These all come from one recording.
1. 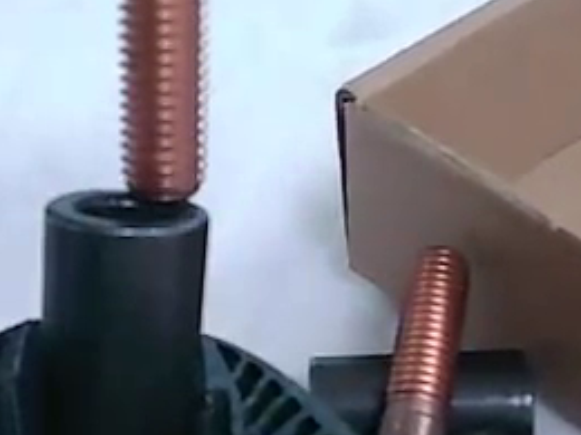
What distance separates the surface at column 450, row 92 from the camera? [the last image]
~7.7 inches
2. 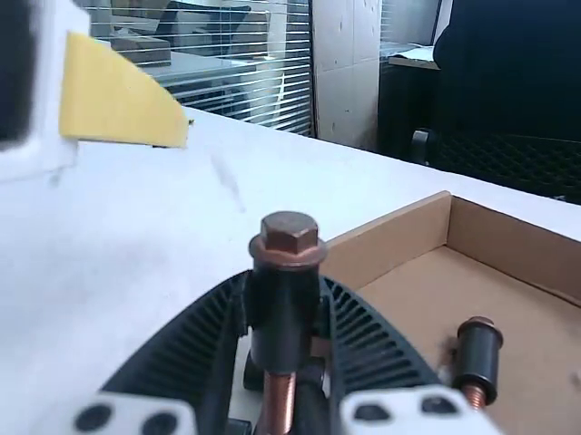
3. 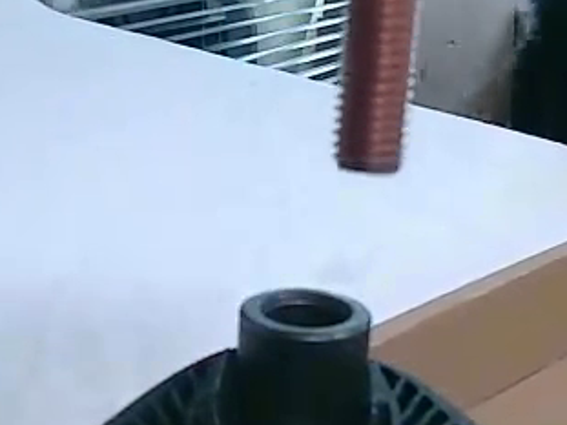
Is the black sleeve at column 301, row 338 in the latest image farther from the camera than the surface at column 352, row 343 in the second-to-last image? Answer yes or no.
Yes
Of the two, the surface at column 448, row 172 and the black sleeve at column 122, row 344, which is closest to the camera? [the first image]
The black sleeve at column 122, row 344
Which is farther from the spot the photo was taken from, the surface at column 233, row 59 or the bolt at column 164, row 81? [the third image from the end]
The surface at column 233, row 59
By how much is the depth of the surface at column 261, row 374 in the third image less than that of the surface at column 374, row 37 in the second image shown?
43.1 inches
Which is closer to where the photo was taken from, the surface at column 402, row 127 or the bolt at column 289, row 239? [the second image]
The bolt at column 289, row 239
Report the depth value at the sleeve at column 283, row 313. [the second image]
~4.5 inches
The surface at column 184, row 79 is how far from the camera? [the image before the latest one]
~34.0 inches
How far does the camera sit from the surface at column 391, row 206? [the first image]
~7.4 inches
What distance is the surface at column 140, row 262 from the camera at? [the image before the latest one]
~10.4 inches
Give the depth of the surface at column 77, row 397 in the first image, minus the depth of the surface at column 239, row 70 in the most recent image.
-17.3 inches
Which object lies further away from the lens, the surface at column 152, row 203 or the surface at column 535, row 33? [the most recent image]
The surface at column 535, row 33
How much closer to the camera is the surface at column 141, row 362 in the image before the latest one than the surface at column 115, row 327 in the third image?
7.5 inches
